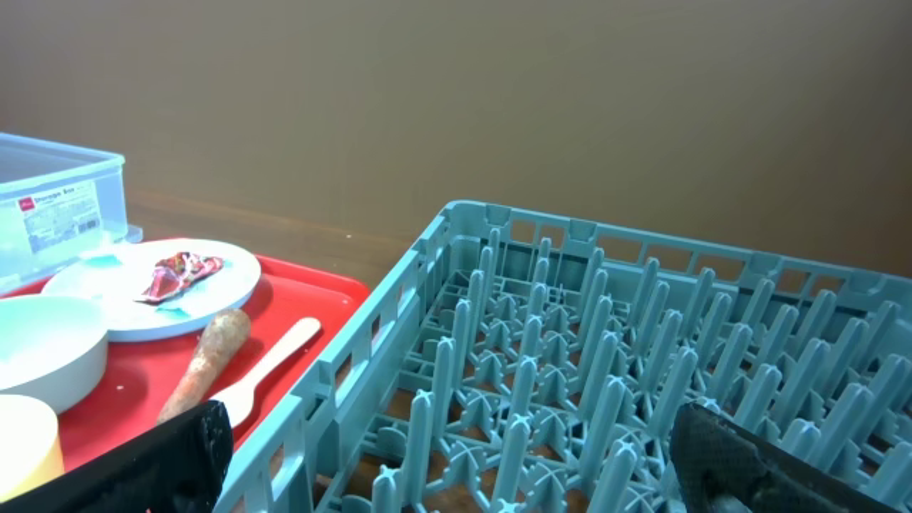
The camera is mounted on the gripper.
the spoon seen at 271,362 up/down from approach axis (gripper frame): 16.5 centimeters down
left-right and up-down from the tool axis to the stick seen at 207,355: 18.9 centimeters left; 14.6 centimeters down
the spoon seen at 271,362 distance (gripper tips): 32.3 centimeters
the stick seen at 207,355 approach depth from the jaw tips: 21.7 centimeters
